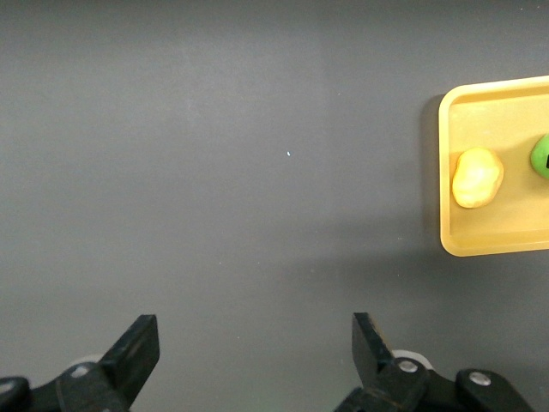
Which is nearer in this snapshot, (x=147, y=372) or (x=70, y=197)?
(x=147, y=372)

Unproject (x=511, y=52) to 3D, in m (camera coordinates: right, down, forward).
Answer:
(0.353, -0.236, 0.497)

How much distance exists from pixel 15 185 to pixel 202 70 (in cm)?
38.0

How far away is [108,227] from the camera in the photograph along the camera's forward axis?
57.3 centimetres

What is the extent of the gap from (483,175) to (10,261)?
2.628 ft

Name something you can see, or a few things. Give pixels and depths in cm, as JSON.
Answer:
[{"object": "tray", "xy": [489, 236], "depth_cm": 54.9}, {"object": "table", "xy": [255, 344], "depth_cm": 60.7}, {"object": "potato", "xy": [478, 178], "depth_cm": 48.5}]

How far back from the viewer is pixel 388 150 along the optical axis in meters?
0.532

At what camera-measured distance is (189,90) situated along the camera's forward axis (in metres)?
0.525

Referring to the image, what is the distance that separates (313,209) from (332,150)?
0.100 metres

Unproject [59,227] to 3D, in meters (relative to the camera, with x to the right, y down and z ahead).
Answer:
(-0.380, 0.030, 0.577)

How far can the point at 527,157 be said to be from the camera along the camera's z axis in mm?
524

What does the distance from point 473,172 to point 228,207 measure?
15.00 inches

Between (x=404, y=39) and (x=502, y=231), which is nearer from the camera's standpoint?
(x=404, y=39)

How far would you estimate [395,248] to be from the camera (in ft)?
1.846

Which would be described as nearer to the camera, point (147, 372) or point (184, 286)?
point (147, 372)

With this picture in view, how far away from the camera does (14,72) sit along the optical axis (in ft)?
1.734

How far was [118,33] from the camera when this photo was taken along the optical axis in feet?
1.680

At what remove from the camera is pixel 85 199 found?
565 mm
